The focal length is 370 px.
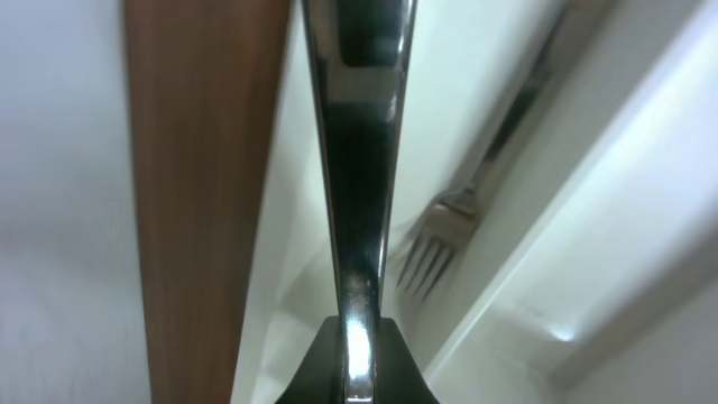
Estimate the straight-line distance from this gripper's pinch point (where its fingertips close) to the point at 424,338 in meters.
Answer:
0.129

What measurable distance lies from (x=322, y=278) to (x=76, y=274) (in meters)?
0.239

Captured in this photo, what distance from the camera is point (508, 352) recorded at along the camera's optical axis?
23.3 centimetres

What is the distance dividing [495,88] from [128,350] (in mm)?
510

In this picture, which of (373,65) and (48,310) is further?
(48,310)

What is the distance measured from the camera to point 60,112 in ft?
0.785

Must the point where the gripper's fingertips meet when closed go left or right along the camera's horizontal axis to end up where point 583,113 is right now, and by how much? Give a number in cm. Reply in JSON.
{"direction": "right", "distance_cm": 8.5}

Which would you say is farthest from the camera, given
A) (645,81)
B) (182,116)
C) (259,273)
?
(182,116)

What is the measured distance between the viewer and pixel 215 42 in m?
0.215

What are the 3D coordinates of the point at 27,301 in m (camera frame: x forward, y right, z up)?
(0.287, -0.261, -0.080)

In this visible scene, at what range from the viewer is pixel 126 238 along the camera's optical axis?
35.4 centimetres

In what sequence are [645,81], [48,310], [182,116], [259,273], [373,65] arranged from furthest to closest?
[48,310] → [182,116] → [259,273] → [645,81] → [373,65]

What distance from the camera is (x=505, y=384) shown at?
0.755ft

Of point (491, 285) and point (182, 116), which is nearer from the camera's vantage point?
point (491, 285)

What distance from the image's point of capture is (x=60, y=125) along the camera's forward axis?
24.3 cm

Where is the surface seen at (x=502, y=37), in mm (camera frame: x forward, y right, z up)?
(154, 62, 69)

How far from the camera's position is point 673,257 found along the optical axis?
0.551 feet

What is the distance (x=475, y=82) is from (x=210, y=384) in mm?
459

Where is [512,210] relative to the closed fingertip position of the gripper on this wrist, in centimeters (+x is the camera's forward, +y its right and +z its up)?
(6.9, 7.1, 3.0)

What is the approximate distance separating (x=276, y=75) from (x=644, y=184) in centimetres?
19.2

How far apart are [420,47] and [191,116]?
6.51 inches

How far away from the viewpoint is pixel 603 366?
0.208 m

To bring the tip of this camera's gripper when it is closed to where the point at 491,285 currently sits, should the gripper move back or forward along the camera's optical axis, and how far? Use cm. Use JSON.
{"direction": "forward", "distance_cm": 6.5}

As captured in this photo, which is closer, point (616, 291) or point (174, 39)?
point (616, 291)

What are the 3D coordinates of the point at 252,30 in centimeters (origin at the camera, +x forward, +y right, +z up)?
(20.2, -5.7, 9.5)

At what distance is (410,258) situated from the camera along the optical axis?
221 millimetres

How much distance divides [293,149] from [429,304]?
0.395 feet
